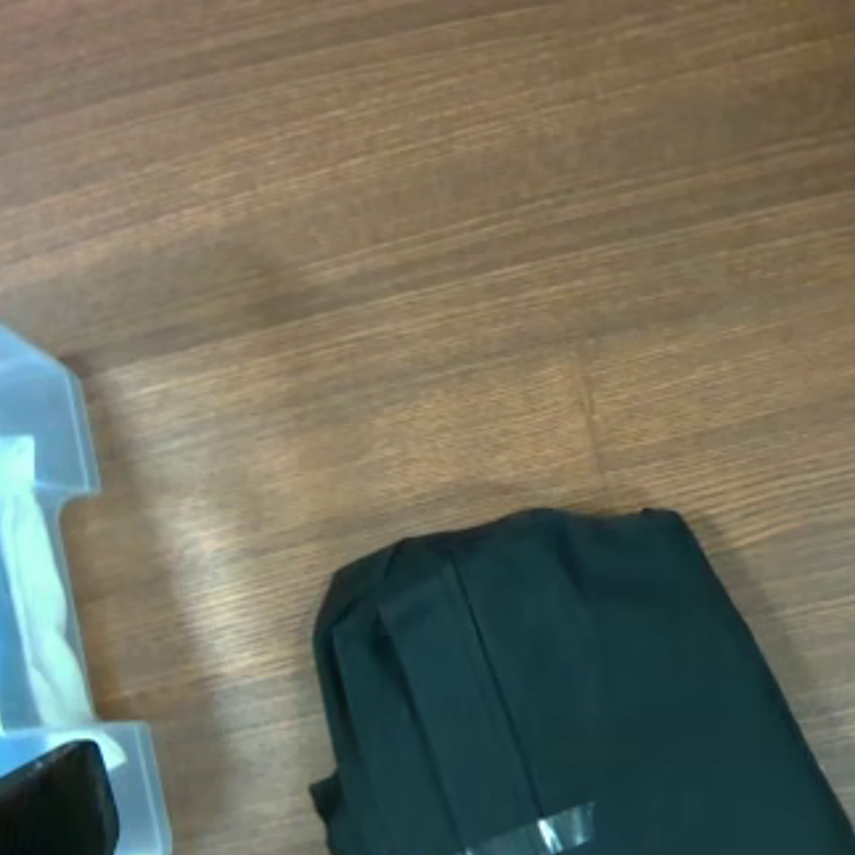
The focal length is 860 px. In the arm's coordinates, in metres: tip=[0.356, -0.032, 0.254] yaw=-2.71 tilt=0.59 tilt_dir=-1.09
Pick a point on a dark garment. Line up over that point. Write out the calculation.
Dark garment: pixel (543, 673)
Where the gripper would land: (569, 664)
Error right in the picture ≈ -0.009 m
Error up in the picture ≈ -0.003 m
Picture right, in the arm's axes = (cos(yaw), sin(yaw)) = (cos(-2.71), sin(-2.71)) = (-0.908, -0.418)
Picture up, in the arm's axes = (-sin(yaw), cos(yaw)) = (0.418, -0.908)
Move = error right · picture right + error up · picture up = -0.009 · (-0.908, -0.418) + (-0.003) · (0.418, -0.908) = (0.007, 0.006) m
New position = tip + move = (0.356, -0.032) + (0.007, 0.006) = (0.363, -0.026) m
Length of the move = √(0.007² + 0.006²) = 0.009 m
Lined up already (within 0.02 m)? 0.009 < 0.02, so yes
